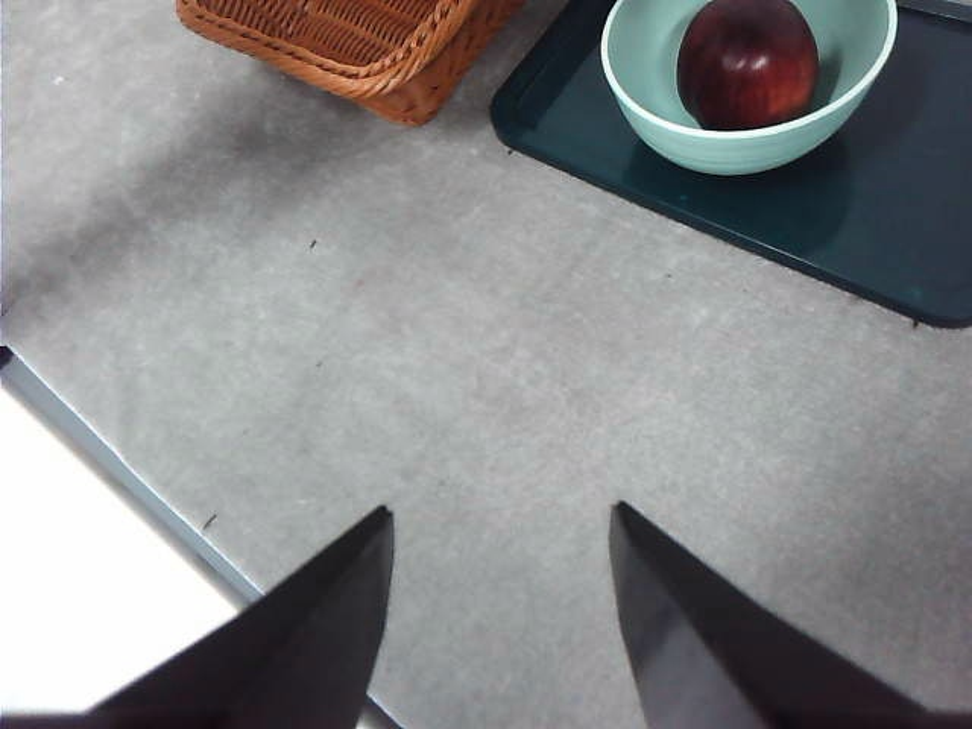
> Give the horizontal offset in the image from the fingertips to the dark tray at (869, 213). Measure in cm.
16.5 right
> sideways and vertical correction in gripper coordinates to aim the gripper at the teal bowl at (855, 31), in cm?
15.8 right, then 9.9 up
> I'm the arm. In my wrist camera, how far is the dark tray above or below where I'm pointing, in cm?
2.3 up
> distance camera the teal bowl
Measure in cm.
30.4
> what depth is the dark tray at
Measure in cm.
30.6
